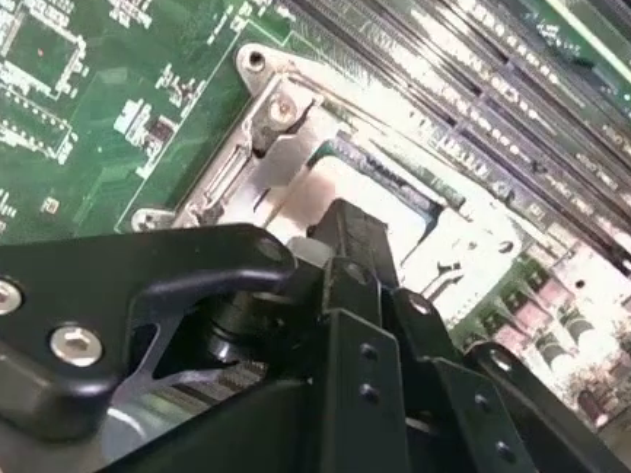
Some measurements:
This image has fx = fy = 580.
The spot at (x=359, y=382) has a depth from the camera of eight centimetres.
The spot at (x=82, y=299) sits eight centimetres from the camera.
The distance from the camera to the spot at (x=448, y=191) comes out to seventeen centimetres.
In the real scene, the spot at (x=267, y=454) and the spot at (x=432, y=111) are separated by twelve centimetres, point to point.
